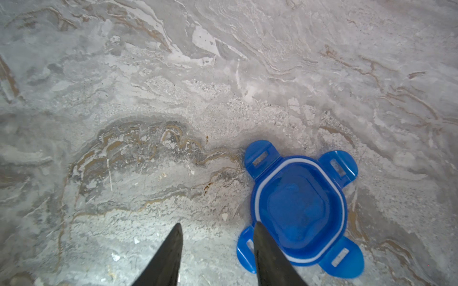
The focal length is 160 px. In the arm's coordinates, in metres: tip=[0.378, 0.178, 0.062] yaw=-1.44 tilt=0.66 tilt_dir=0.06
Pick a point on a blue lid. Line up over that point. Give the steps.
Blue lid: at (298, 200)
Going straight down, the gripper lands at: (217, 212)
Error right in the picture ≈ 0.076 m
Error up in the picture ≈ 0.010 m
Picture right, in the arm's axes = (cos(yaw), sin(yaw)) = (cos(-1.44), sin(-1.44)) = (0.130, -0.991)
Picture up, in the arm's axes = (-sin(yaw), cos(yaw)) = (0.991, 0.130)
Move = error right × picture right + error up × picture up = 0.076 × (0.130, -0.991) + 0.010 × (0.991, 0.130) = (0.020, -0.074) m
Goal = tip + move = (0.378, 0.178) + (0.020, -0.074) = (0.398, 0.104) m
Length of the move = √(0.020² + (-0.074)²) = 0.077 m
Lined up before moving (within 0.02 m)? 0.077 ≥ 0.02, so no
